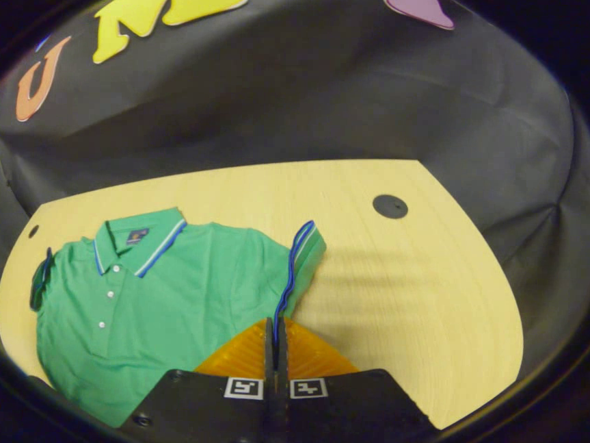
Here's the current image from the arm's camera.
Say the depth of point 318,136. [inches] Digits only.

14.3

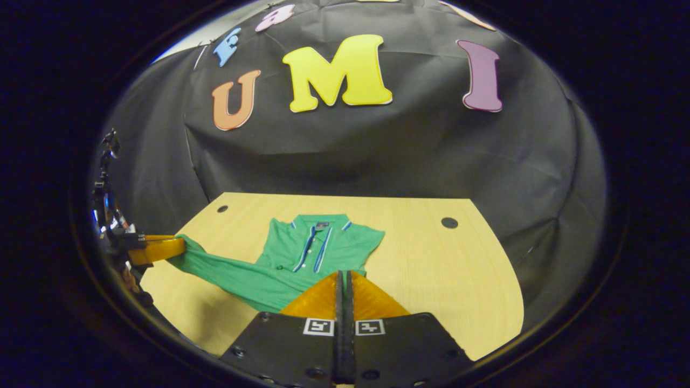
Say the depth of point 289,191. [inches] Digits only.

27.7

